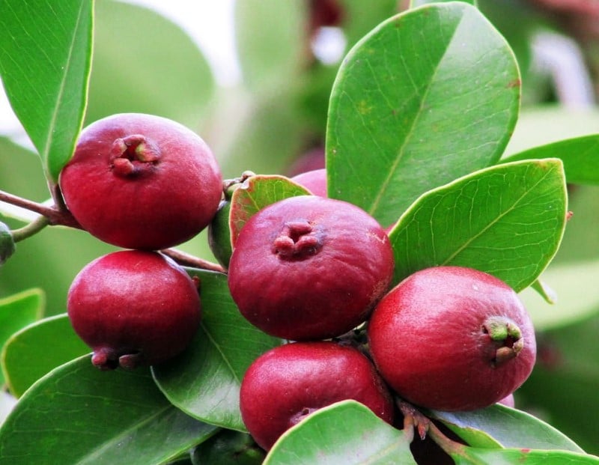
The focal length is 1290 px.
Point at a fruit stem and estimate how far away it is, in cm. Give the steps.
Location: (192, 260)
Edge pixels: (160, 251), (226, 272)
Size in pixels = sqrt((226 - 160)^2 + (272 - 251)^2) = 69 px
Actual size ≈ 1.4 cm
Distance = focal length * actual size / size in pixels = 1290 * 1.4 / 69 = 26.2 cm
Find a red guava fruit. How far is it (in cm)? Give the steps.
Location: (451, 338)
Edge pixels: (369, 328), (535, 350)
Size in pixels = sqrt((535 - 369)^2 + (350 - 328)^2) = 167 px
Actual size ≈ 2.8 cm
Distance = focal length * actual size / size in pixels = 1290 * 2.8 / 167 = 21.6 cm
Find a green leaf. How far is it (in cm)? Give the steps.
Location: (487, 223)
Edge pixels: (394, 247), (564, 202)
Size in pixels = sqrt((564 - 394)^2 + (247 - 202)^2) = 176 px
Actual size ≈ 3.2 cm
Distance = focal length * actual size / size in pixels = 1290 * 3.2 / 176 = 23.5 cm
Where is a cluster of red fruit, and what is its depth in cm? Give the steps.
Location: (281, 290)
Edge pixels: (64, 197), (521, 380)
Size in pixels = sqrt((521 - 64)^2 + (380 - 197)^2) = 492 px
Actual size ≈ 8.5 cm
Distance = focal length * actual size / size in pixels = 1290 * 8.5 / 492 = 22.3 cm
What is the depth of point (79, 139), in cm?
23.6
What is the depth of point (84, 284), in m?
0.229
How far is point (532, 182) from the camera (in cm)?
22.8
